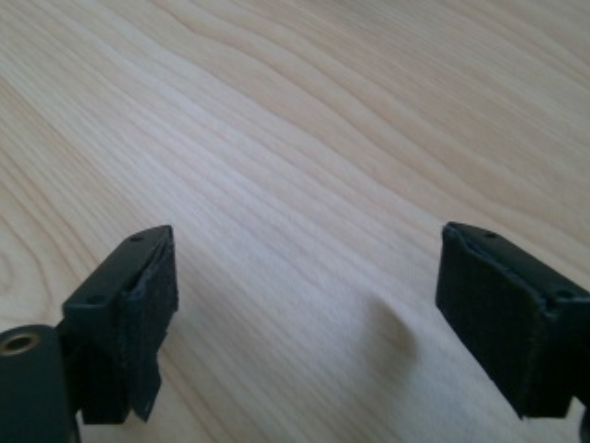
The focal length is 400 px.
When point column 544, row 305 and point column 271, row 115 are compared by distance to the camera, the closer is point column 544, row 305.
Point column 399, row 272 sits 0.123 m from the camera.
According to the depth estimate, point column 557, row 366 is 0.067 m from the camera.
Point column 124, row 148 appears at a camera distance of 0.129 m.
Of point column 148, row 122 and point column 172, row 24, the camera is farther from point column 172, row 24.
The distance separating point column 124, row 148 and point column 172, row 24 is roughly 0.067 m.
